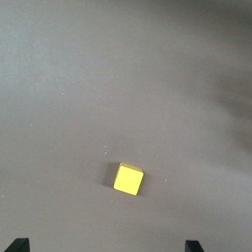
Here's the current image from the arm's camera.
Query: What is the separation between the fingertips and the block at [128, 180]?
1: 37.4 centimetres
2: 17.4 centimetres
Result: 1: 37.4 centimetres
